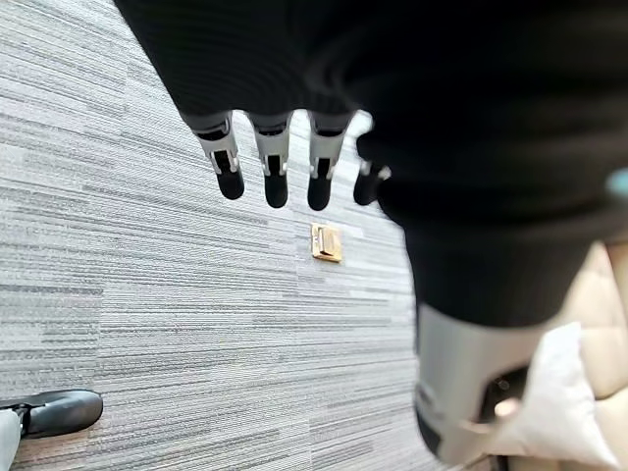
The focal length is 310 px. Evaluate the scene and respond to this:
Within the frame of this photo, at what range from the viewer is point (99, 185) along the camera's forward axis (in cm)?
59.6

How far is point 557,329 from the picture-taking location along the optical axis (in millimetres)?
1055

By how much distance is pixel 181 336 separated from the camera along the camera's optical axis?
0.628 m

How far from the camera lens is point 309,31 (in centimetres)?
6.1

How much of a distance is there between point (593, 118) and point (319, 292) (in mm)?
828

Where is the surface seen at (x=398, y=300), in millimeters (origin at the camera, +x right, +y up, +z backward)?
(268, -165, -1059)

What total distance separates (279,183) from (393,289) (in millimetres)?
927

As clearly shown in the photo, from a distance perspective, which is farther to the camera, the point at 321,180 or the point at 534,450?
the point at 534,450

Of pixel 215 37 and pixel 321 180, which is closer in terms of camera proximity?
pixel 215 37

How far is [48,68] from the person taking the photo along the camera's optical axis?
585mm

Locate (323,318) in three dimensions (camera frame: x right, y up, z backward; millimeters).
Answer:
(6, -182, -853)

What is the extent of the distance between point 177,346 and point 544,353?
1132 millimetres

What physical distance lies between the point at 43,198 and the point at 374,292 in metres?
0.834

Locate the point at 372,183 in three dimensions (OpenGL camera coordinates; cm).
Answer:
(2.3, 3.1, -13.8)

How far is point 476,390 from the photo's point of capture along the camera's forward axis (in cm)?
6.4

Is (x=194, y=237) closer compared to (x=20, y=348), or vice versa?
(x=20, y=348)

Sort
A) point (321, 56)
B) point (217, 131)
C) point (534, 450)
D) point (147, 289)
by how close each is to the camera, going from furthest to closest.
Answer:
point (534, 450)
point (147, 289)
point (217, 131)
point (321, 56)

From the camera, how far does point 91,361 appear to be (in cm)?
53.6

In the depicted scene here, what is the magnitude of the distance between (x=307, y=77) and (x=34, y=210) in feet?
2.195

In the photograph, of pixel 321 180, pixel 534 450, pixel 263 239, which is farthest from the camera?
pixel 534 450

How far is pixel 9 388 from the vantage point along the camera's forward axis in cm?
46.8

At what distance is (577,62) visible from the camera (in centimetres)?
4.6

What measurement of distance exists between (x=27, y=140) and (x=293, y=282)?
0.596 metres
